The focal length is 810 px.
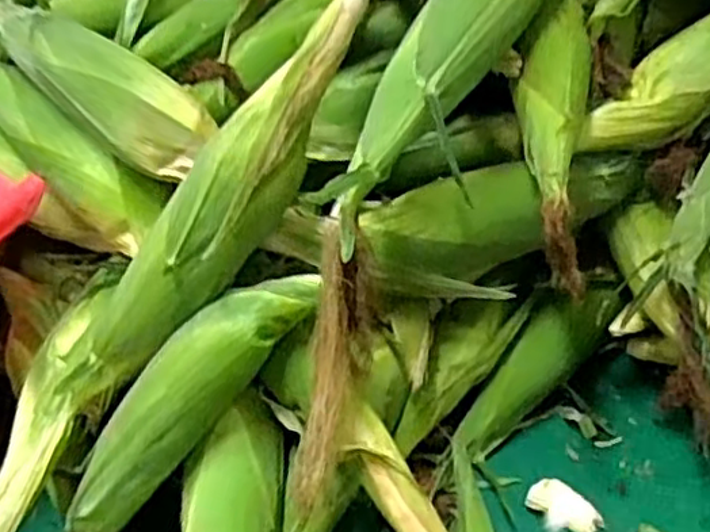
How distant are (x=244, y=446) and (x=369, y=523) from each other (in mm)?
123

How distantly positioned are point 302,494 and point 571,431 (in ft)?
0.849

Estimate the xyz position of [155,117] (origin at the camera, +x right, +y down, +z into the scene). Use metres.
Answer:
(-0.146, -0.110, 0.613)

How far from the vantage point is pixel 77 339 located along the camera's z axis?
0.607m

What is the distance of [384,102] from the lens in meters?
0.524

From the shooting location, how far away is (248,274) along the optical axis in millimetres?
627

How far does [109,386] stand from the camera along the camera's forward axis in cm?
58.6

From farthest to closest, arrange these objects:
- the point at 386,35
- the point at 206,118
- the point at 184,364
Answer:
the point at 386,35
the point at 206,118
the point at 184,364

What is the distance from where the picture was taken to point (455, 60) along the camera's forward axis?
53.0 centimetres

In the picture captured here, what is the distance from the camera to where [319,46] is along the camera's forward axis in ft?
1.848

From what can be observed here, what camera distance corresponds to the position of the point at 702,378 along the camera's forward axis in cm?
57.1

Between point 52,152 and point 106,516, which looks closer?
point 106,516

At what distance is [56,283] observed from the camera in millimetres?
737

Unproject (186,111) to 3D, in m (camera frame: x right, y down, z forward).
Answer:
(-0.126, -0.116, 0.624)

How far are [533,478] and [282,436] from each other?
0.206 metres

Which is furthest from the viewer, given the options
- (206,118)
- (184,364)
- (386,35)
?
(386,35)

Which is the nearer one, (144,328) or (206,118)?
(144,328)

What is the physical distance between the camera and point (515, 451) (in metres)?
0.670

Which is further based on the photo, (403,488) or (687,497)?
(687,497)

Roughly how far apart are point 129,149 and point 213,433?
0.218 m

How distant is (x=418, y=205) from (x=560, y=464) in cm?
24.9

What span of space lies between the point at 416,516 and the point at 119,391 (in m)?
0.230

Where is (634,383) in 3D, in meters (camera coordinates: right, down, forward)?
(0.249, 0.105, 0.709)
